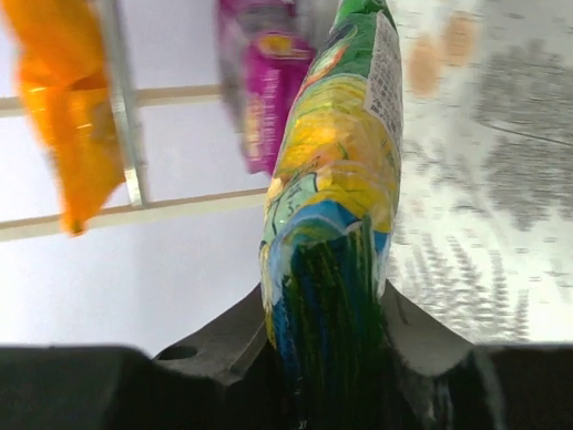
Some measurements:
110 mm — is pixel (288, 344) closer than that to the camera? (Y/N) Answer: Y
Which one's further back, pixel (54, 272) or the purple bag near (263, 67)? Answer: Pixel (54, 272)
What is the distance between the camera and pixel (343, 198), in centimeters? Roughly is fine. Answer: 8 cm
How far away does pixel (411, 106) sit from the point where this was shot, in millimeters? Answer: 318 mm
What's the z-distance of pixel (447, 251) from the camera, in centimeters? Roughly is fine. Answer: 30 cm
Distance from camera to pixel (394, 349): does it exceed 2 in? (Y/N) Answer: Y
